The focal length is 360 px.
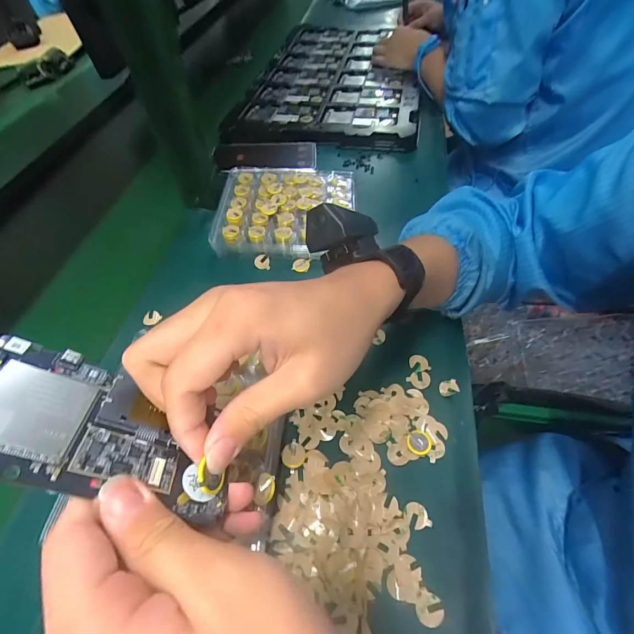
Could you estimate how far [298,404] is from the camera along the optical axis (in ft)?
0.626

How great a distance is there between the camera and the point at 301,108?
2.072 ft

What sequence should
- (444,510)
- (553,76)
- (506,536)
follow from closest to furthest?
(444,510), (506,536), (553,76)

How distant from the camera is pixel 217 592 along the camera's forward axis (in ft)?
0.401

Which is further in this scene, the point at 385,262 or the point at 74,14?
the point at 74,14

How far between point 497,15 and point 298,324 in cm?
54.6

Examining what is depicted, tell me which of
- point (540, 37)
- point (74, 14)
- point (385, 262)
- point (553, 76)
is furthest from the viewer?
point (74, 14)

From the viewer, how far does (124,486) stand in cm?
15.2

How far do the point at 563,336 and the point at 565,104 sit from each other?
34.7 cm

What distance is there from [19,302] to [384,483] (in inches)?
39.22

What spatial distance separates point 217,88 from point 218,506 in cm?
95.0

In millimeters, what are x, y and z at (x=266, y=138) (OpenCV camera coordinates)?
(-82, -285, 570)

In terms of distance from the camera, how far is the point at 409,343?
13.67 inches

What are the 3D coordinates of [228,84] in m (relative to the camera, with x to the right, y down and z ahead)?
(-0.198, -0.521, 0.797)

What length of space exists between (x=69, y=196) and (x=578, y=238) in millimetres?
872

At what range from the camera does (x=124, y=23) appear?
12.75 inches

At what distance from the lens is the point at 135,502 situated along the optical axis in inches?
5.90

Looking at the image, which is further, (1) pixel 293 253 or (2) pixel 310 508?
(1) pixel 293 253

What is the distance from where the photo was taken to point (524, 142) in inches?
23.91

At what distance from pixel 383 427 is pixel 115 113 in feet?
2.029

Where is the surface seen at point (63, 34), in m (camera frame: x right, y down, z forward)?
(-0.710, -0.788, 0.993)

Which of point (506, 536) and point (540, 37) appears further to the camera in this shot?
point (540, 37)

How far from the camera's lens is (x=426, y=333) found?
35.2cm
